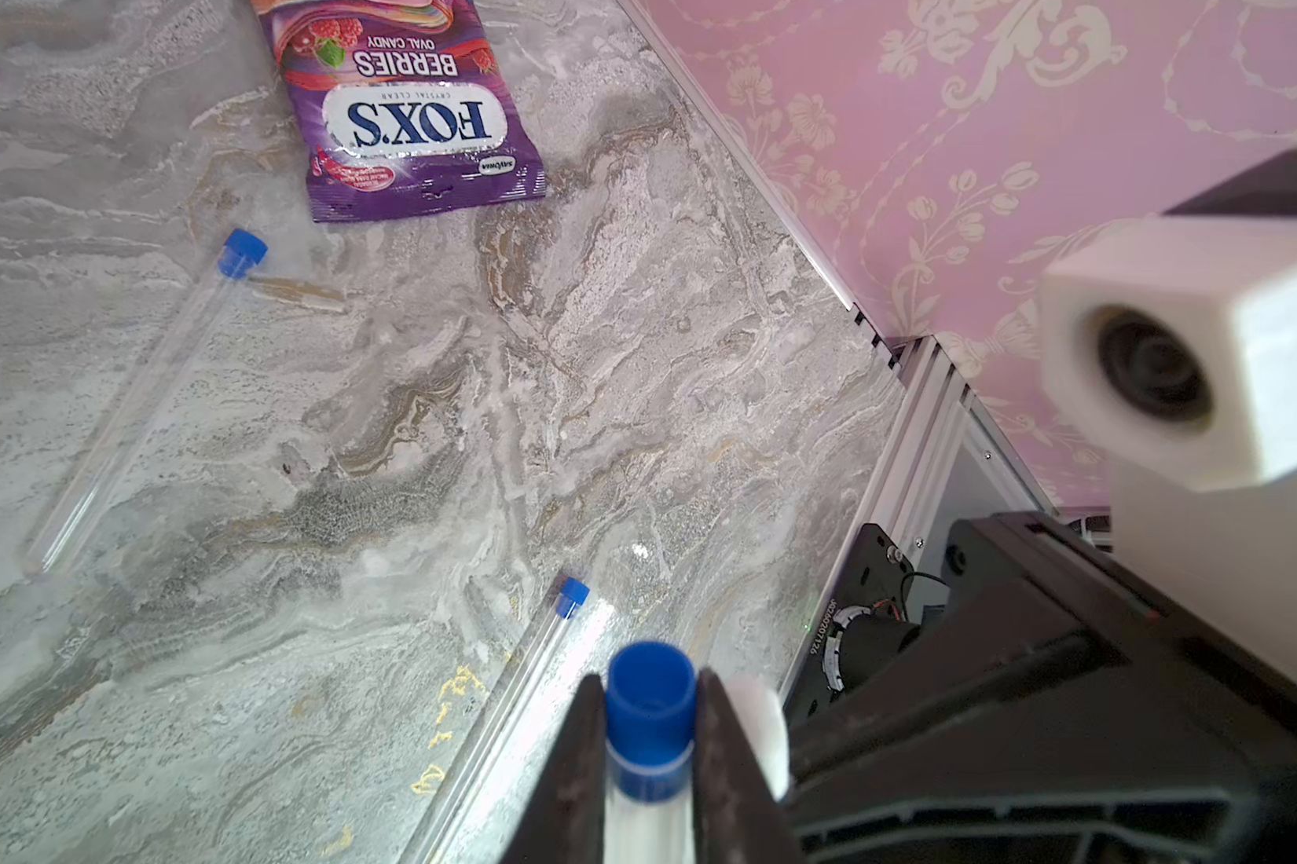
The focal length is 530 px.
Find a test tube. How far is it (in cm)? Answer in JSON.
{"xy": [62, 534], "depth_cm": 22.2}
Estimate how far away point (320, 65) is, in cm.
26.8
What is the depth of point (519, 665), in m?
0.304
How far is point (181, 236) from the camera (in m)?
0.258
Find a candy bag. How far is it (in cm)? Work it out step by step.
Position in the image: (408, 118)
Endpoints: (290, 94), (483, 35)
Size in pixels = √((483 - 290)² + (94 - 35)²) = 202 px
Real size ≈ 11.4 cm
Distance = focal length × real size / size in pixels = 530 × 11.4 / 202 = 29.9 cm
